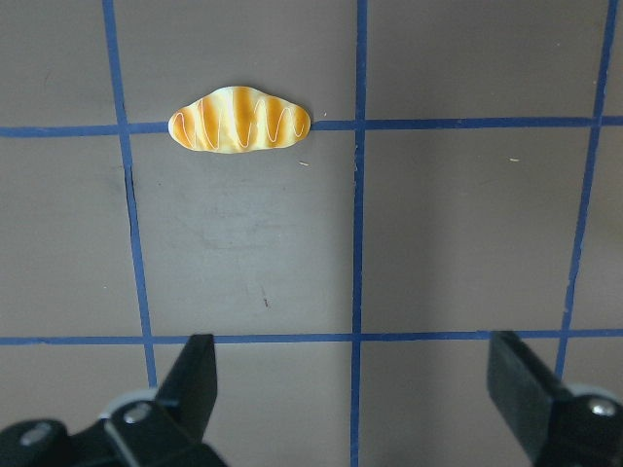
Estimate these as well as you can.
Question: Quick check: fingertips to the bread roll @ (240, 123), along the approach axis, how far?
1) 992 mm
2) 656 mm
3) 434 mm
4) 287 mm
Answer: 4

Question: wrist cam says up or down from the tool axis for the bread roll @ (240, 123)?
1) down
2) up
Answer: 2

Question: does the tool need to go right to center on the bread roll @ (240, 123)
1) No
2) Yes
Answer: 1

